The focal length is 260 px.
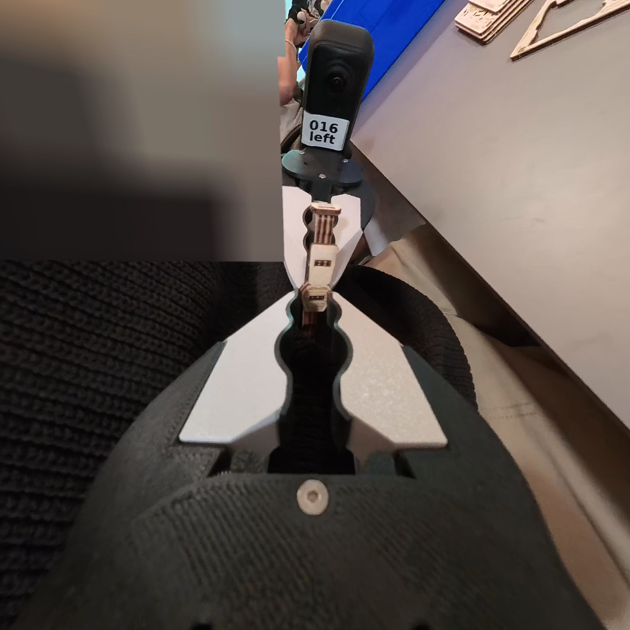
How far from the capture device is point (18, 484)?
94 millimetres

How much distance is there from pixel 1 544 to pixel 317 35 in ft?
0.961

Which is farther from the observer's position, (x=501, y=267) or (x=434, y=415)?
(x=501, y=267)

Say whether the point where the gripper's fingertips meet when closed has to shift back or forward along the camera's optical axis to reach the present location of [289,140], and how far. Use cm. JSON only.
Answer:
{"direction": "forward", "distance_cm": 71.3}

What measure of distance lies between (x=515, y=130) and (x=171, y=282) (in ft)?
0.787

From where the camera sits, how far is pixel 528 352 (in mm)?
200

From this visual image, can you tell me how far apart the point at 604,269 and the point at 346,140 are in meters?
0.208

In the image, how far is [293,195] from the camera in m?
0.206

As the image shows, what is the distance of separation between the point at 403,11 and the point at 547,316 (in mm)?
477

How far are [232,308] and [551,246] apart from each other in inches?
7.21

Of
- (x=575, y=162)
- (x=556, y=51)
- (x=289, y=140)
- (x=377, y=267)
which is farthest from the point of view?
(x=289, y=140)

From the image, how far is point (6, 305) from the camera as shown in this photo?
4.09 inches

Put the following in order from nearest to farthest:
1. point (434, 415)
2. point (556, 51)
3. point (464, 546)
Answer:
point (464, 546), point (434, 415), point (556, 51)

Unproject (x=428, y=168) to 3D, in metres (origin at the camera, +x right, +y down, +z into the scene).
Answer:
(0.097, -0.126, 0.227)

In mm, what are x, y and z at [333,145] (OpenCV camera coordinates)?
(17, -155, 242)

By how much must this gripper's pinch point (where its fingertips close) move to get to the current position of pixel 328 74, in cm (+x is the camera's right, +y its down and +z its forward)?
(1.0, -15.7, 3.6)

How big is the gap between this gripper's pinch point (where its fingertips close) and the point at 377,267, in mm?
232

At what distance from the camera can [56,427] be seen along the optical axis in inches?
4.11

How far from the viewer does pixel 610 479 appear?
0.135m

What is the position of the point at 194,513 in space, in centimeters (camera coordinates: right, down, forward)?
(-2.2, 3.6, 4.8)

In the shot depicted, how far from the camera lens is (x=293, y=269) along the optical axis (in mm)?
170

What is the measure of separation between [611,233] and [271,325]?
150 mm

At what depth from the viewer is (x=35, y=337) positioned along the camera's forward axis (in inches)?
4.29

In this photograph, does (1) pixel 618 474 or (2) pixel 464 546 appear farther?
(1) pixel 618 474

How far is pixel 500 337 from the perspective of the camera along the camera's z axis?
22.6cm

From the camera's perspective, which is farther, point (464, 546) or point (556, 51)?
point (556, 51)

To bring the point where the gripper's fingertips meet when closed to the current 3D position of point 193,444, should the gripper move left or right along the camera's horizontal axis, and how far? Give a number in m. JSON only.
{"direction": "left", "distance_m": 0.029}
